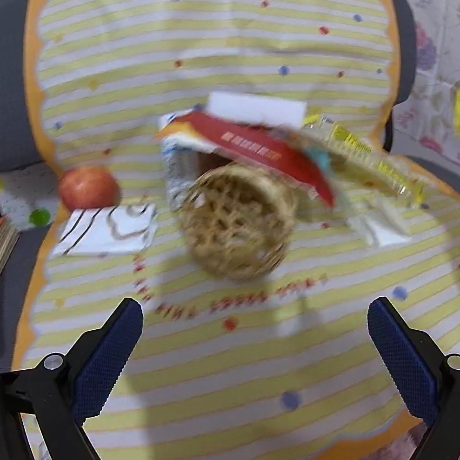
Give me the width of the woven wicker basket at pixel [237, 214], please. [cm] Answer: That'd be about 8.4 cm.
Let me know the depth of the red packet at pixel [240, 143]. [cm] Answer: 23.2 cm or so.
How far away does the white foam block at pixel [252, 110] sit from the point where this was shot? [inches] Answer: Roughly 11.0 in from the viewpoint.
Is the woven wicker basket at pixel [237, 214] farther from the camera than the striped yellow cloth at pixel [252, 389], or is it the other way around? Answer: The woven wicker basket, I'd say.
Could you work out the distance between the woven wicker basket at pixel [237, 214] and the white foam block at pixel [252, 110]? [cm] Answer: The distance is about 12.9 cm.
